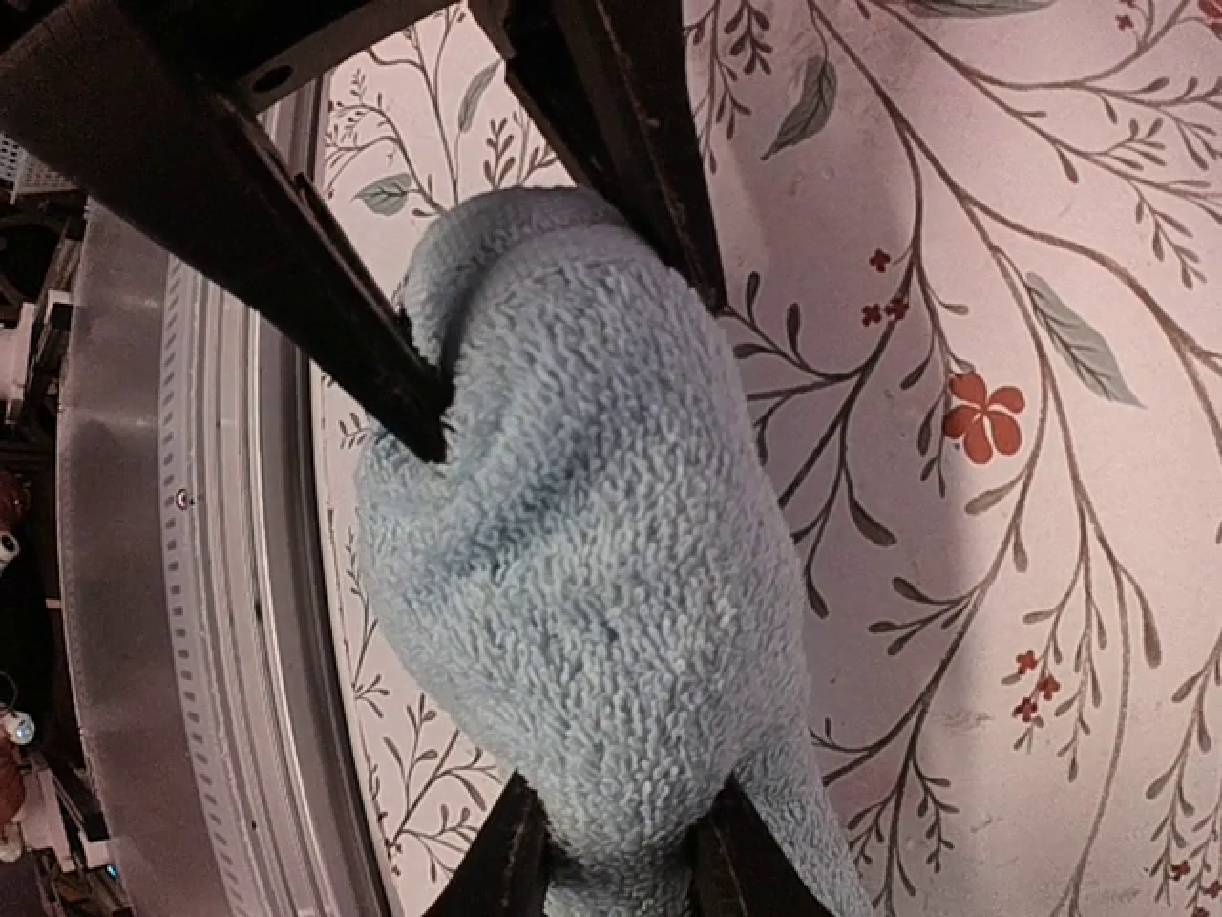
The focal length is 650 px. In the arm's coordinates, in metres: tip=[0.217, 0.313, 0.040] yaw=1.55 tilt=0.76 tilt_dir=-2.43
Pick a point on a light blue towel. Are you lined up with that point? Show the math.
Light blue towel: at (587, 587)
Going straight down, the gripper lands at: (711, 727)
Error right in the image ≈ 0.009 m, ignoring height (the point only appears left of the landing spot because of the viewpoint)
Error up in the image ≈ 0.035 m
Image right, in the arm's axes = (cos(yaw), sin(yaw)) = (cos(1.55), sin(1.55)) = (0.021, 1.000)
Image up, in the arm's axes = (-sin(yaw), cos(yaw)) = (-1.000, 0.021)
Move = error right * image right + error up * image up = 0.009 * (0.021, 1.000) + 0.035 * (-1.000, 0.021) = (-0.035, 0.010) m
Goal = tip + move = (0.217, 0.313) + (-0.035, 0.010) = (0.182, 0.323) m
Distance to move = sqrt((-0.035)^2 + 0.010^2) = 0.036 m
Lined up (within 0.02 m)? 0.036 >= 0.02, so no
